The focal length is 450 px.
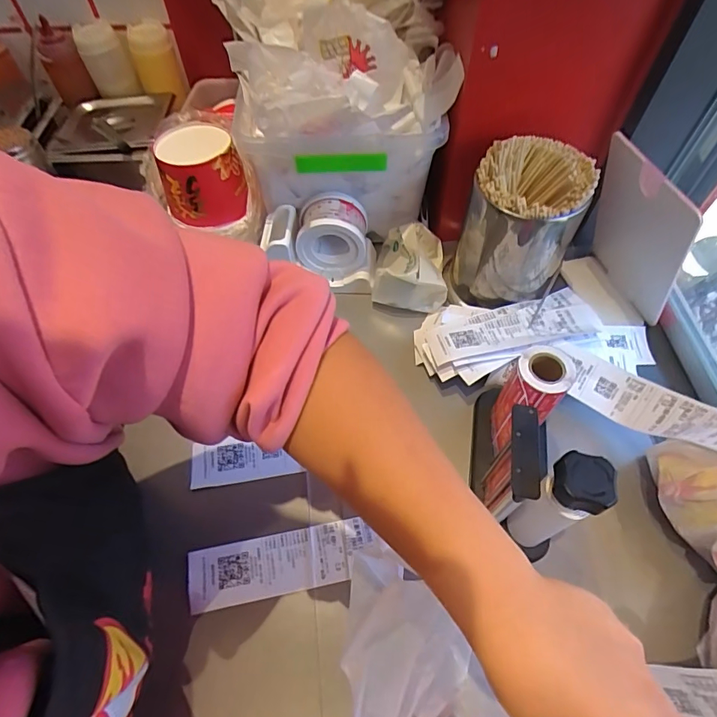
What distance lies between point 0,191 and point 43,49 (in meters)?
0.768

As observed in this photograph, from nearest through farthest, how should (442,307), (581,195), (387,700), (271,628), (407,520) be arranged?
(407,520)
(387,700)
(271,628)
(581,195)
(442,307)

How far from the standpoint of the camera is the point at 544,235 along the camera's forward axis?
490mm

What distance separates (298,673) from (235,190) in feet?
1.820

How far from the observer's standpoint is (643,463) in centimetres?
48.2

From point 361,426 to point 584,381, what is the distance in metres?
0.352

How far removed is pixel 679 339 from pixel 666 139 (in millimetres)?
240

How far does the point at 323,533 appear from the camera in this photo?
44.8 cm

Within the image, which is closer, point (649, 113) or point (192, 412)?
point (192, 412)

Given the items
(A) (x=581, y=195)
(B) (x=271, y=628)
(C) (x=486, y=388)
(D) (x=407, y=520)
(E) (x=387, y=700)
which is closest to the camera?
(D) (x=407, y=520)

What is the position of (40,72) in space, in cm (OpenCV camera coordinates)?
(-52.6, -47.4, 73.9)

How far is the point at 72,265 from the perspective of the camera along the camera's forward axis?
190 mm

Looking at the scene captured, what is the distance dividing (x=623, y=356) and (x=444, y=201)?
32.0 centimetres

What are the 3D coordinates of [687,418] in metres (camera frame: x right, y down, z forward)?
(0.325, 0.060, 0.441)

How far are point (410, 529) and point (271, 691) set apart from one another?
27.0 cm

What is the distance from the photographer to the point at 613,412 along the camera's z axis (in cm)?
48.6

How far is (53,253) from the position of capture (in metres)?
0.188

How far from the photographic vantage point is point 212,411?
251 mm

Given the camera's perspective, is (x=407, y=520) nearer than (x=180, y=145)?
Yes

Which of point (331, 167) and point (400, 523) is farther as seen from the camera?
point (331, 167)

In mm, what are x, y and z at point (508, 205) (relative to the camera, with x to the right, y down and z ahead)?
(157, -159, 464)

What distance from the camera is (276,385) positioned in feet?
0.785

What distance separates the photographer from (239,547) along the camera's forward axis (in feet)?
1.437
